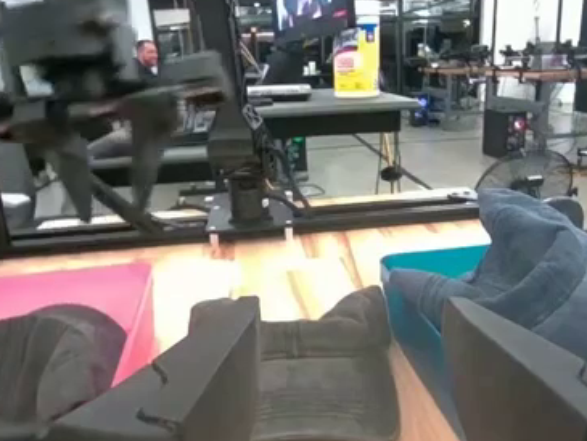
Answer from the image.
> If the blue bin at <449, 261> gets towed away from the middle of the image, which side goes first, right or left?
right
> After a left-right mirror of this image, would the part of the blue bin at <449, 261> sit in the right or left half?
left
